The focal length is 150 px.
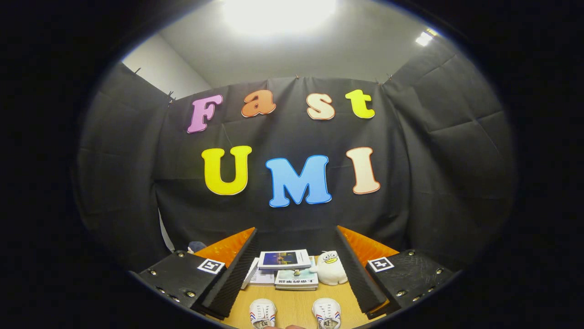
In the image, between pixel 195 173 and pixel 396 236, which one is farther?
pixel 195 173

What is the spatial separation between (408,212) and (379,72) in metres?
2.636

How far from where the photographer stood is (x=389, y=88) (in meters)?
0.901

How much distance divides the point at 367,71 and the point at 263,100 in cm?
224.3

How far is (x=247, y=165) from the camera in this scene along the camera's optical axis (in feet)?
2.789

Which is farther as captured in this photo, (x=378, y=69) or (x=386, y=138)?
(x=378, y=69)

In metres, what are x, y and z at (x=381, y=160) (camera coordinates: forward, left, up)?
(0.818, -0.515, 0.072)

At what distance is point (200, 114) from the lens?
905 mm

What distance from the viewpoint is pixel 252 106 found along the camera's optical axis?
0.914 meters

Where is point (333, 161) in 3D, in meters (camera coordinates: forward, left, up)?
(0.844, -0.209, 0.058)

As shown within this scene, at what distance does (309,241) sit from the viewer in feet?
2.621

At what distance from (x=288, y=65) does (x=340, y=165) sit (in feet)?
7.671

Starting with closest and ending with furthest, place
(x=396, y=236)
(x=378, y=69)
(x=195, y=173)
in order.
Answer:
(x=396, y=236), (x=195, y=173), (x=378, y=69)

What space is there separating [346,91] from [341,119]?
33.3 cm

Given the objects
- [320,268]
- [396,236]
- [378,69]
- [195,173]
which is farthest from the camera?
[378,69]

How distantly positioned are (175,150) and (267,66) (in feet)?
7.333

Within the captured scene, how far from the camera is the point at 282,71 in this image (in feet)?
6.906

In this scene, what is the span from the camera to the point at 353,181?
82.2cm

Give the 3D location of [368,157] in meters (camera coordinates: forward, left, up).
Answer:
(0.828, -0.430, 0.086)

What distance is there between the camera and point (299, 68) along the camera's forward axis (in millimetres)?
2026

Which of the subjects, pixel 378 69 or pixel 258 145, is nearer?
pixel 258 145

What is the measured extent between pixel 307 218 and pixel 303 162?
366mm

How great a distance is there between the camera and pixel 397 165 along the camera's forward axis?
0.791 metres
